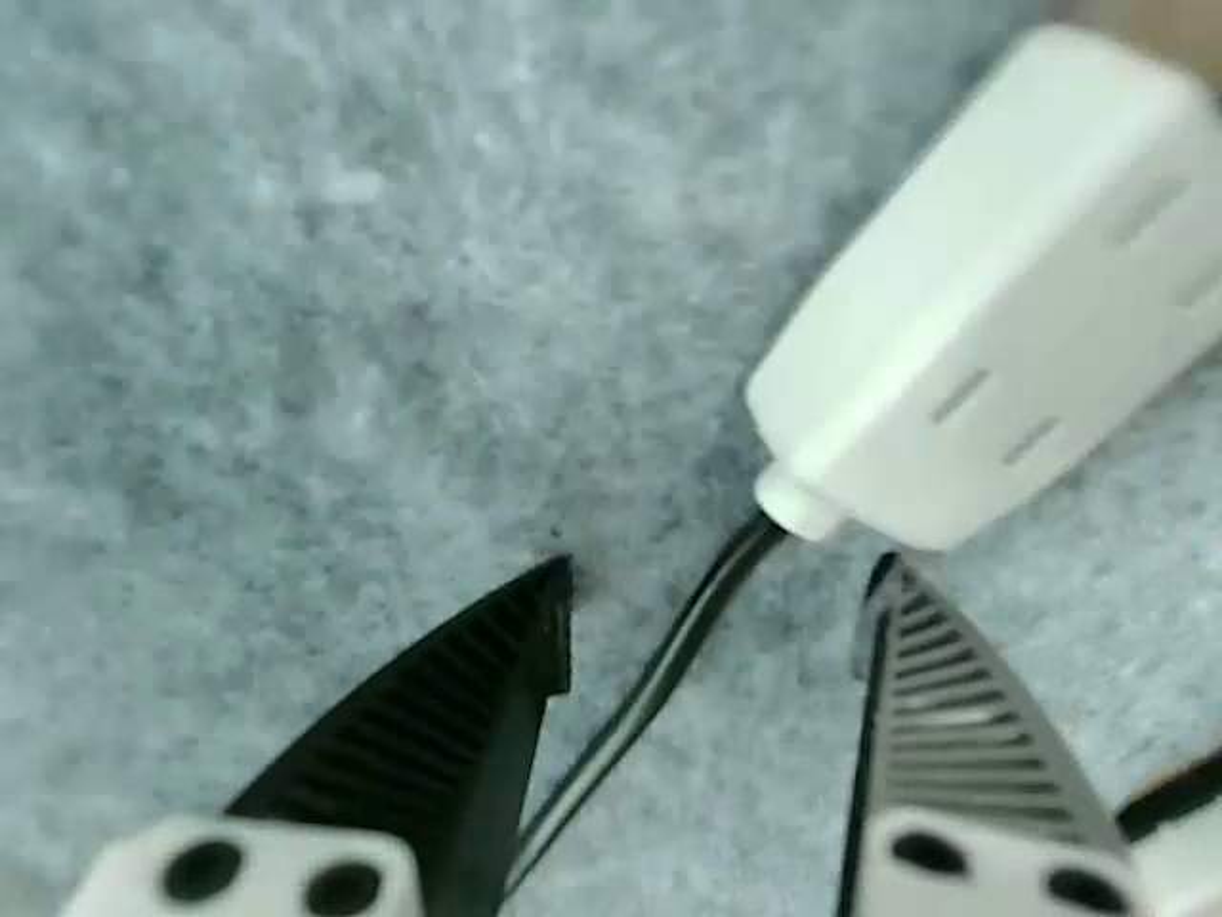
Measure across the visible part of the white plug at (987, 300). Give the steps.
True size: about 3.3 cm
Opposite edges: (880, 211), (1126, 417)
Apparent size = sqrt((1126 - 880)^2 + (417 - 211)^2) = 321 px
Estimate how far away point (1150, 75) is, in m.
0.07
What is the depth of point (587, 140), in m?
0.08
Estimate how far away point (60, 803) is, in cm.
12.7
